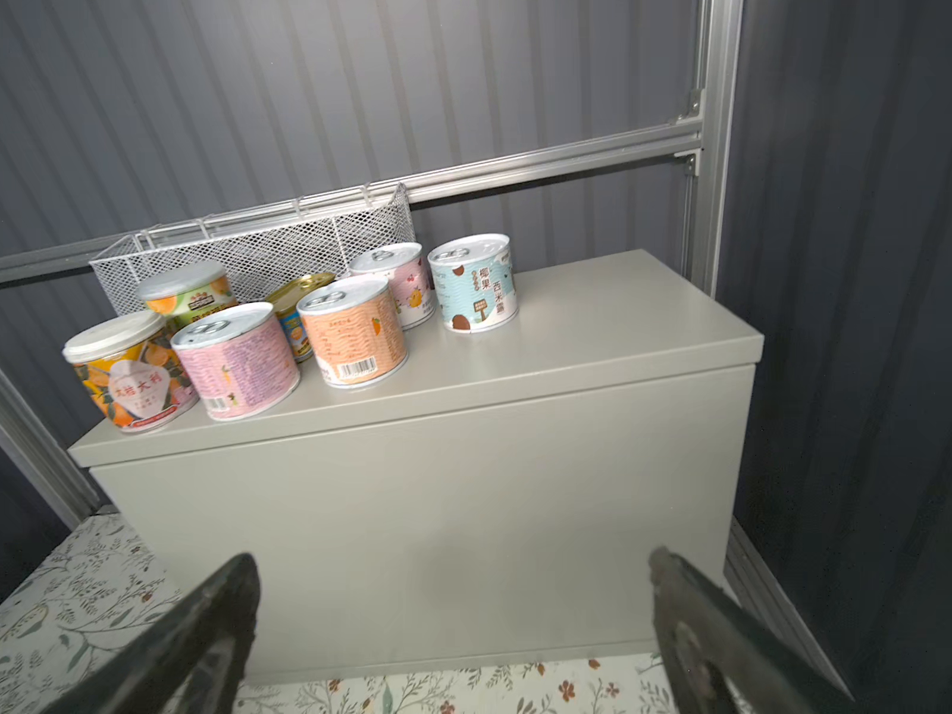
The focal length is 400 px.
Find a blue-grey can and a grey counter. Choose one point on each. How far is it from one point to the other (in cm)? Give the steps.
Blue-grey can: pixel (474, 290), depth ≈ 34.1 cm
Grey counter: pixel (587, 346), depth ≈ 30.0 cm
Difference across the image ≈ 9.4 cm
Depth difference = 34.1 - 30.0 = 4.1 cm
Total distance = √(difference across the image² + depth difference²) = √(9.4² + 4.1²) = 10.3 cm
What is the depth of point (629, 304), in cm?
34.4
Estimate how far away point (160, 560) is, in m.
0.39
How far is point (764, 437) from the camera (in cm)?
48.4
